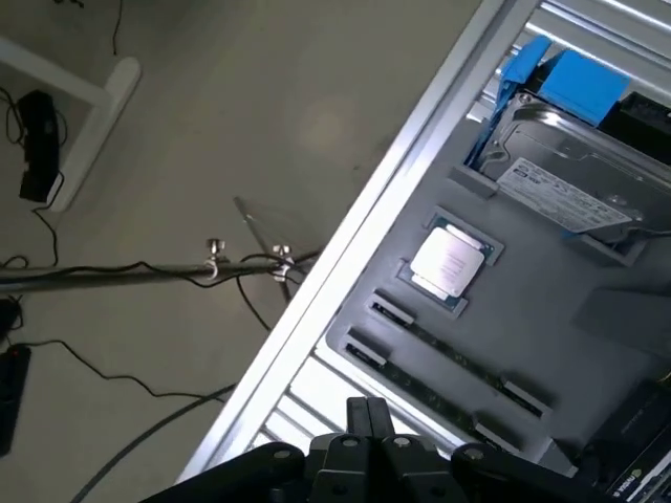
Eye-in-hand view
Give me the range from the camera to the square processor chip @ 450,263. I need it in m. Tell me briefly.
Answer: It's 0.30 metres away.
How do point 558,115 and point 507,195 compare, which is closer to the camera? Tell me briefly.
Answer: Should be point 558,115.
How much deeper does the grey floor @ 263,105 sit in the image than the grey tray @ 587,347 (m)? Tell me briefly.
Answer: It's 0.94 metres deeper.
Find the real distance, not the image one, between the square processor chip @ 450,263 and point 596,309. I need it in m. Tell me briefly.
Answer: My estimate is 0.10 metres.
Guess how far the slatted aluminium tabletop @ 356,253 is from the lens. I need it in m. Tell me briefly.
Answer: Maybe 0.33 metres.
